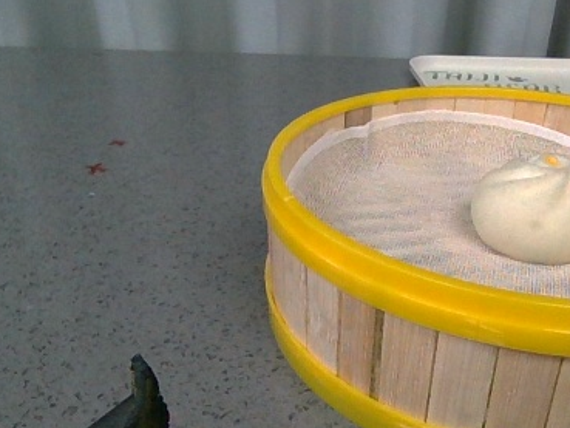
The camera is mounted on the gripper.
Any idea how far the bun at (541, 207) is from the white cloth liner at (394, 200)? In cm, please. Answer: 8
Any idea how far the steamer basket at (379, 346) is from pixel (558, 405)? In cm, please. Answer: 6
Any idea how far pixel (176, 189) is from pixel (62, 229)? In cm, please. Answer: 7
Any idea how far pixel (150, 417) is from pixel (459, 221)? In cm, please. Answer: 22
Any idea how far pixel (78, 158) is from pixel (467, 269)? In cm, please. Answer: 29
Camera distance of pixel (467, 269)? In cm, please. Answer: 24
